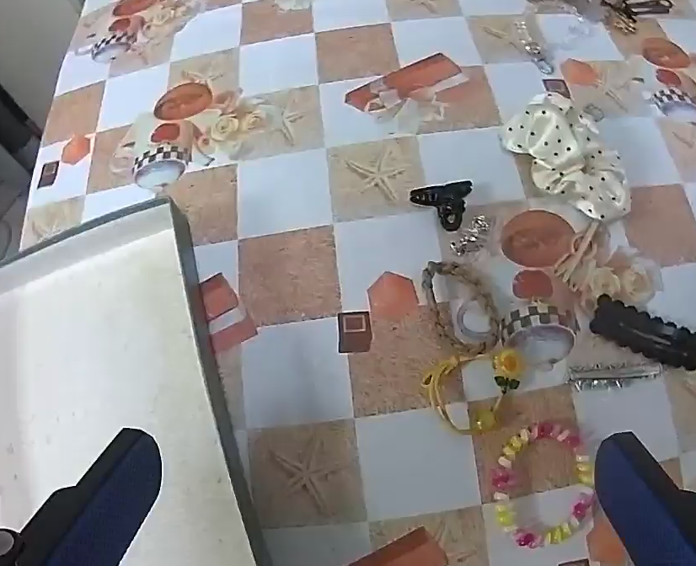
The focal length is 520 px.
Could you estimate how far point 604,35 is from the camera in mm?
389

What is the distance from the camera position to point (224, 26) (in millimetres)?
430

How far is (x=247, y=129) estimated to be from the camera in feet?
1.260

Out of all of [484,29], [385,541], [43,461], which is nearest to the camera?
[385,541]

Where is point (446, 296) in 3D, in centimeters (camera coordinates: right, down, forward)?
(6.1, 0.9, 32.1)

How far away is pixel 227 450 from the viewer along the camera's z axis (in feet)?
0.913

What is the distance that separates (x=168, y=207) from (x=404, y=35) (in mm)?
242

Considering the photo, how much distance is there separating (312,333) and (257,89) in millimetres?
210

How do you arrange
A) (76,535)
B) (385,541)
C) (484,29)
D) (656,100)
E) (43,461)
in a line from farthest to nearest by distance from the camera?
(484,29)
(656,100)
(43,461)
(385,541)
(76,535)

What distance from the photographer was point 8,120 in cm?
95.4

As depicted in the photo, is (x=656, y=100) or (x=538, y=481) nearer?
(x=538, y=481)

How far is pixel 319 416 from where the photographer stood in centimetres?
30.3

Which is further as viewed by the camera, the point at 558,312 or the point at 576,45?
the point at 576,45

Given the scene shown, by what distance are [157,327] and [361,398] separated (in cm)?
14.3

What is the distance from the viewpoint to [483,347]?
1.000 ft

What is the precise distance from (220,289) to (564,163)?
23.7 centimetres

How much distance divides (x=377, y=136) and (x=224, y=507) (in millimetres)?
272

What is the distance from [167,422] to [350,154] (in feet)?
0.728

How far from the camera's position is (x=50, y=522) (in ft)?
0.239

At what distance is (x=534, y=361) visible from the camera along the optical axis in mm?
300

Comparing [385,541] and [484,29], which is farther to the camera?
[484,29]

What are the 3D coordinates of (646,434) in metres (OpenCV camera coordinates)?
(0.184, 0.094, 0.274)

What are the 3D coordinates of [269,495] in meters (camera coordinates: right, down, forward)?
(-0.048, 0.126, 0.289)
